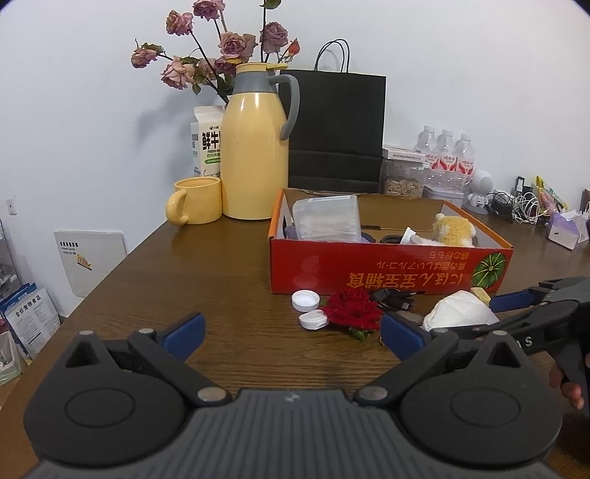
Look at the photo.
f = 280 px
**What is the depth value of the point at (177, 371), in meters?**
0.068

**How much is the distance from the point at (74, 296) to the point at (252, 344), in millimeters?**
1283

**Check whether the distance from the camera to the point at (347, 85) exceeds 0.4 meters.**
yes

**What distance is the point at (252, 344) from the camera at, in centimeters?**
24.7

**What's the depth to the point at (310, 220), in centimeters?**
36.2

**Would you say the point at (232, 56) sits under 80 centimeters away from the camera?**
yes

